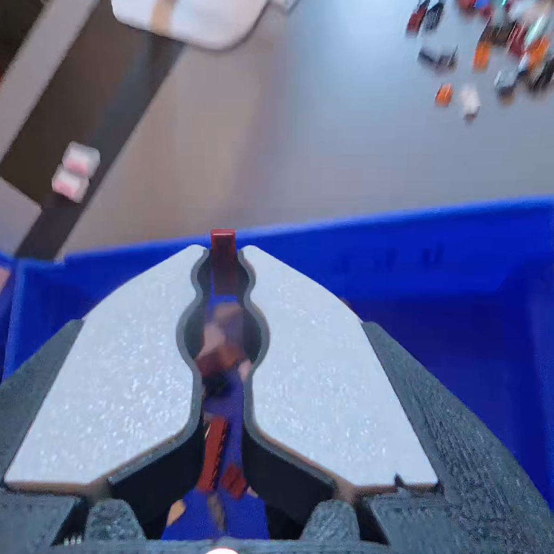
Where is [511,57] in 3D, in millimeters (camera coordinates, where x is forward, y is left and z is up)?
(310, -151, 145)

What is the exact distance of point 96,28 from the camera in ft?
1.375

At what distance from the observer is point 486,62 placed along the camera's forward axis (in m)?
0.313

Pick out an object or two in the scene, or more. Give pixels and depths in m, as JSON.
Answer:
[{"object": "blue bin", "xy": [435, 257], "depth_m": 0.234}]

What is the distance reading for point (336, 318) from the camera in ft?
0.327

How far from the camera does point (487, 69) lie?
313 millimetres

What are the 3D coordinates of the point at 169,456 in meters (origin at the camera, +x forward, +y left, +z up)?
(0.067, 0.018, -0.029)

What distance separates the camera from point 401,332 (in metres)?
0.287

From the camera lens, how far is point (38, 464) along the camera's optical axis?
0.200ft

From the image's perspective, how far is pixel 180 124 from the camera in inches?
14.50

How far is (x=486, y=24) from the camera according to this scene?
0.319 metres
